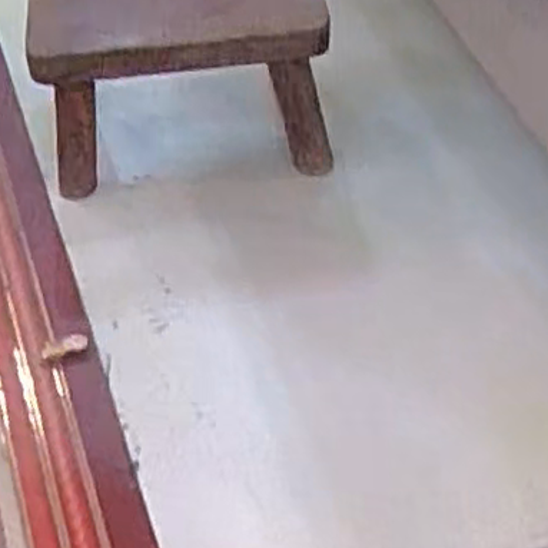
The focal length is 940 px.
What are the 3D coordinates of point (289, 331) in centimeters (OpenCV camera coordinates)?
(1.1, 4.1, 69.5)

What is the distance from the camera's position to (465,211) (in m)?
0.722

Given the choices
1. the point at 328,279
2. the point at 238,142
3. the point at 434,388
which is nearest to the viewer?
the point at 434,388

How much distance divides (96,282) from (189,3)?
0.227 metres

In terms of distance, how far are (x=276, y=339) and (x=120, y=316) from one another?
0.117 m

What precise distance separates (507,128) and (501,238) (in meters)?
0.112

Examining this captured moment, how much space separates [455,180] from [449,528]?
0.906 ft

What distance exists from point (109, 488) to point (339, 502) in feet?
0.484

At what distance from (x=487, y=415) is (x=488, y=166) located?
0.206 metres

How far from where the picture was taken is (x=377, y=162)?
800 millimetres

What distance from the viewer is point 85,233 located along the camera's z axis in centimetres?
75.5

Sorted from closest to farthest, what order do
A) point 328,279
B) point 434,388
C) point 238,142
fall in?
point 434,388 < point 328,279 < point 238,142

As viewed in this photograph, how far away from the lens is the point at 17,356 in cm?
69.5

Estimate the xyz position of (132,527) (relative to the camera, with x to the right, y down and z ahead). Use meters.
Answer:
(-0.090, 0.158, 0.605)

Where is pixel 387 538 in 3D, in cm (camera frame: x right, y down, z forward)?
(6.7, 15.7, 59.3)

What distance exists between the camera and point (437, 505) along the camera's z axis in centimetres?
60.1

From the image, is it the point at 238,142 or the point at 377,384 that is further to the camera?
the point at 238,142

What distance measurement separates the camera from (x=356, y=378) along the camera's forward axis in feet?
2.192

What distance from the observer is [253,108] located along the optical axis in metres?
0.789

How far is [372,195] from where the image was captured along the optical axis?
77.2 centimetres

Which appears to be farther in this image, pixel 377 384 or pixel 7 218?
pixel 7 218

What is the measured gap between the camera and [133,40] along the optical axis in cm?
69.2

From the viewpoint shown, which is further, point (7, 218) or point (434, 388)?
point (7, 218)
